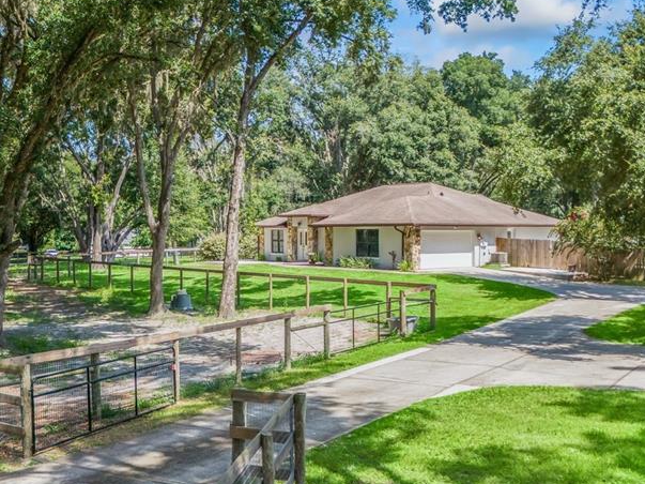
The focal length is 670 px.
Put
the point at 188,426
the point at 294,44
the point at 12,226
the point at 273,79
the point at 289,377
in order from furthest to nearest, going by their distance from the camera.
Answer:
the point at 273,79, the point at 294,44, the point at 12,226, the point at 289,377, the point at 188,426

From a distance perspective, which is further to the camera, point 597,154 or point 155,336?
point 597,154

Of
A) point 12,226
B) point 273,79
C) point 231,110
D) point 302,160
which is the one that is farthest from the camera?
point 302,160

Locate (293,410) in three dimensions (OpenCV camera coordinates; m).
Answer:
(-0.20, 1.22, 4.86)

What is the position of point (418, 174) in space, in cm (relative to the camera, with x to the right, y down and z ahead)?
(618, -430, 4238)

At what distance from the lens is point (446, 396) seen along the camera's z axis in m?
8.67

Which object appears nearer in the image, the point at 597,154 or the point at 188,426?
the point at 188,426

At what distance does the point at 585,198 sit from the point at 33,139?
71.6ft

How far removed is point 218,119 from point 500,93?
36855mm

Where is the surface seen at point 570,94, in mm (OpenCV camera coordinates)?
(6647, -3930, 17545)

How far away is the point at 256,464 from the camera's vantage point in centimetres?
432

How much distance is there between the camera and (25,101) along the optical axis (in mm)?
12073

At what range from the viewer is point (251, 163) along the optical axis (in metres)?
40.8

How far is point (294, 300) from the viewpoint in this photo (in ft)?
72.4

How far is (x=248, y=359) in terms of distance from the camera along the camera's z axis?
12261mm

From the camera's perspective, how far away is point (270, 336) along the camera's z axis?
50.0ft

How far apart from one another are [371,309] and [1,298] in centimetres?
915

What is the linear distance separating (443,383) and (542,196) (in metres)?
39.6

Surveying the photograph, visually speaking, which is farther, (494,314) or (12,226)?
(494,314)

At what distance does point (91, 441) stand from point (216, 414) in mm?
1470

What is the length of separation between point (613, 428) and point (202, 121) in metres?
16.6

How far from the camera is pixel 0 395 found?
702cm

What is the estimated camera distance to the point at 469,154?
4447 cm
